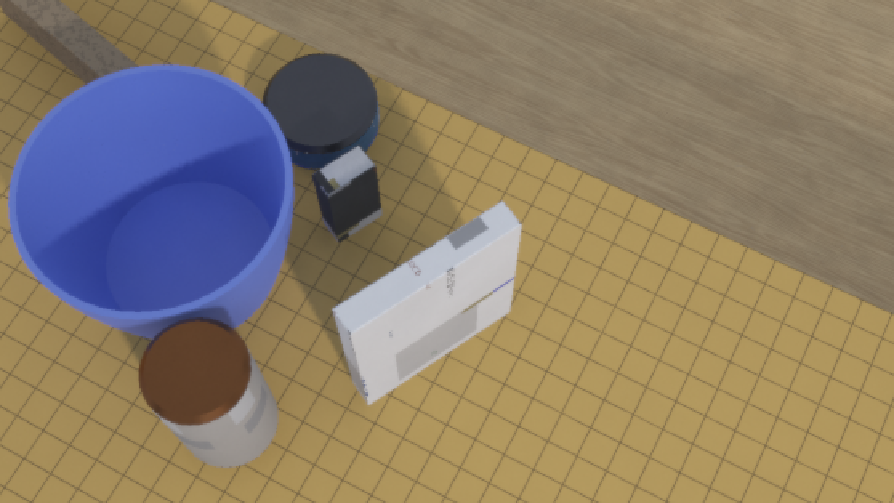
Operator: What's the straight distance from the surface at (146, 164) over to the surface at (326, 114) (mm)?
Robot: ~134 millimeters.
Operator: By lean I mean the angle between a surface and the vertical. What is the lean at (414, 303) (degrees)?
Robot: ~1°.
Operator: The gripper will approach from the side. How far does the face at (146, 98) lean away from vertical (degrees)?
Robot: ~9°.
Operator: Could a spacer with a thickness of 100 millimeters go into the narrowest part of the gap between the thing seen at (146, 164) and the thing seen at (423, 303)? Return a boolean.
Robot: False
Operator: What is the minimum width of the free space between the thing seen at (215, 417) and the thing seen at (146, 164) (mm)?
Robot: ~5 millimeters.
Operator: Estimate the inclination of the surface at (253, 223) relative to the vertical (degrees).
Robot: ~90°.
